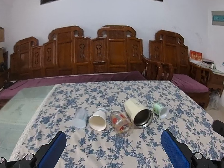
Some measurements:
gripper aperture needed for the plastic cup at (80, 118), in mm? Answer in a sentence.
From the image, the width of the plastic cup at (80, 118) is estimated at 54 mm.

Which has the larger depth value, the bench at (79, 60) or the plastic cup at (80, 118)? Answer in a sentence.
Of the two, the bench at (79, 60) and the plastic cup at (80, 118), the farther is the bench.

